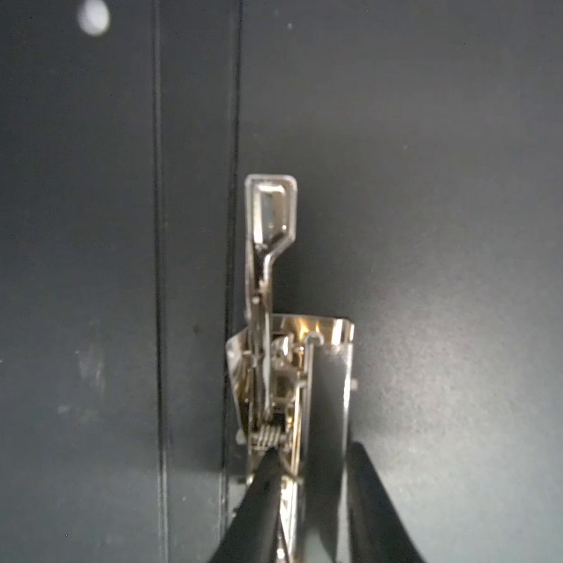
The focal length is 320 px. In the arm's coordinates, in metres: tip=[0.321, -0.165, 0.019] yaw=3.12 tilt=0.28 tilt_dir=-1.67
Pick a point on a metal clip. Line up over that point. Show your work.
Metal clip: pixel (292, 391)
Going straight down, the gripper lands at: (309, 464)
Error right in the picture ≈ -0.004 m
Error up in the picture ≈ 0.023 m
Picture right, in the arm's axes = (cos(yaw), sin(yaw)) = (cos(3.12), sin(3.12)) = (-1.000, 0.022)
Picture up, in the arm's axes = (-sin(yaw), cos(yaw)) = (-0.022, -1.000)
Move = error right · picture right + error up · picture up = -0.004 · (-1.000, 0.022) + 0.023 · (-0.022, -1.000) = (0.003, -0.023) m
Goal = tip + move = (0.321, -0.165) + (0.003, -0.023) = (0.324, -0.188) m
Length of the move = √(0.003² + (-0.023)²) = 0.023 m
Lined up before moving (within 0.02 m)? 0.023 ≥ 0.02, so no
